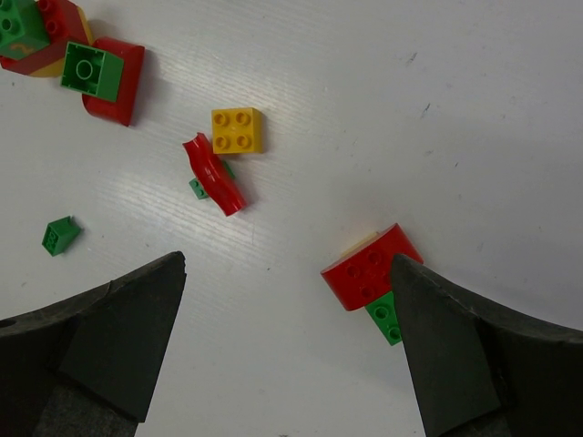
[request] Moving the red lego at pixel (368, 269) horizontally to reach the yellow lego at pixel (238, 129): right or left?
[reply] left
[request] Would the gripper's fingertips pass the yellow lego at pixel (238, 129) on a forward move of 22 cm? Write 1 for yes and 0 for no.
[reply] 1
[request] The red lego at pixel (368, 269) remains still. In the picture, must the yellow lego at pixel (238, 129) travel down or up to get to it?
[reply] down
